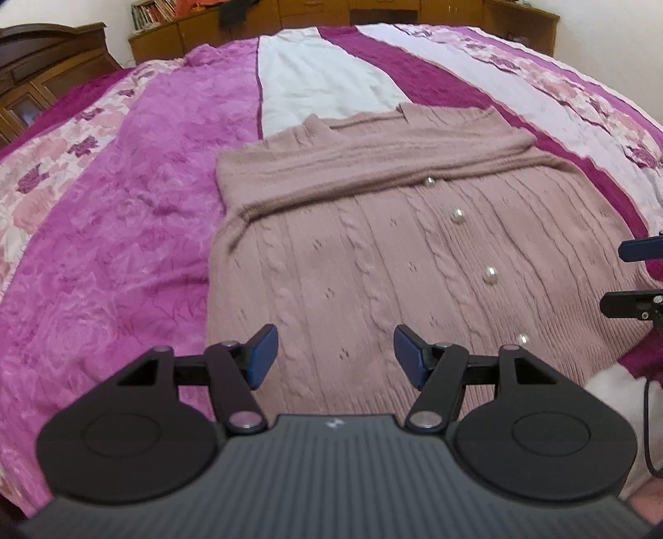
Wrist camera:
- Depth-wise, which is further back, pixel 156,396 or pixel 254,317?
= pixel 254,317
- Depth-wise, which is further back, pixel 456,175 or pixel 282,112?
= pixel 282,112
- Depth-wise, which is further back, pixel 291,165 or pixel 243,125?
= pixel 243,125
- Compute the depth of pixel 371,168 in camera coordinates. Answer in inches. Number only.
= 12.8
